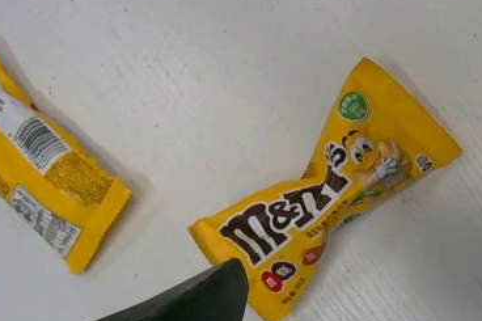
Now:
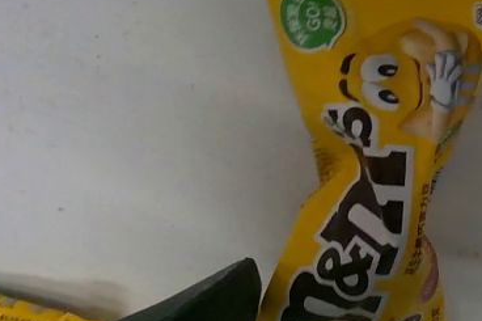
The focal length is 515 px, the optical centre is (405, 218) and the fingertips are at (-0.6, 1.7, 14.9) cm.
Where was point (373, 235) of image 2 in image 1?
[307, 206]
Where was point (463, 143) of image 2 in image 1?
[382, 210]
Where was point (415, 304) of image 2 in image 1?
[298, 258]
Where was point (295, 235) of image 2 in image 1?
[269, 188]
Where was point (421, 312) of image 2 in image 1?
[297, 268]
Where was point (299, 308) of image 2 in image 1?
[244, 219]
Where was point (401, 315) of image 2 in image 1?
[287, 258]
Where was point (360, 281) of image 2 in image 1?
[285, 222]
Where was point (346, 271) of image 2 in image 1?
[282, 214]
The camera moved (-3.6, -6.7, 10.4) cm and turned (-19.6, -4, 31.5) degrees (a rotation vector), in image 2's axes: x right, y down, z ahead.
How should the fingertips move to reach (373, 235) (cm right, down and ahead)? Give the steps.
Same point in image 1: (307, 206)
Lens distortion: small
Corrected for the turn = (307, 206) rotated by (19.6, 4, -31.5) degrees = (298, 79)
Shift in y = 79 - 235 = -156 px
Pixels from centre = 79 - 218 = -139 px
Depth = (focal length * move down - pixels from centre * move ahead) / shift = (515 * (-6.7) - (-139) * 10.4) / (-156) = (-3450.5 - (-1445.6)) / (-156) = -2004.9 / (-156) = 12.9 cm
Right of the camera = (x - centre x) * depth / focal length = (373 - 405) * 12.9 / 515 = -0.8 cm
Down from the camera = (y - centre y) * depth / focal length = (235 - 218) * 12.9 / 515 = 0.4 cm
From the fingertips = (right, down, depth) - fingertips = (-0.8, 0.4, 12.9) - (-0.6, 1.7, 14.9) = (-0.2, -1.3, -2.0) cm
Would the fingertips close on that exact spot? no
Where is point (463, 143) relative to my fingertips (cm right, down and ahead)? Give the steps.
Same point in image 1: (382, 210)
Lens distortion: small
Corrected for the turn = (382, 210) rotated by (19.6, 4, -31.5) degrees = (366, 40)
Shift in y = 40 - 143 = -103 px
Pixels from centre = 40 - 218 = -178 px
Depth = (focal length * move down - pixels from centre * move ahead) / shift = (515 * (-6.7) - (-178) * 10.4) / (-103) = (-3450.5 - (-1851.2)) / (-103) = -1599.3 / (-103) = 15.5 cm
Right of the camera = (x - centre x) * depth / focal length = (463 - 405) * 15.5 / 515 = 1.7 cm
Down from the camera = (y - centre y) * depth / focal length = (143 - 218) * 15.5 / 515 = -2.3 cm
From the fingertips = (right, down, depth) - fingertips = (1.7, -2.3, 15.5) - (-0.6, 1.7, 14.9) = (2.3, -4.0, 0.6) cm
Would the fingertips close on that exact spot? no
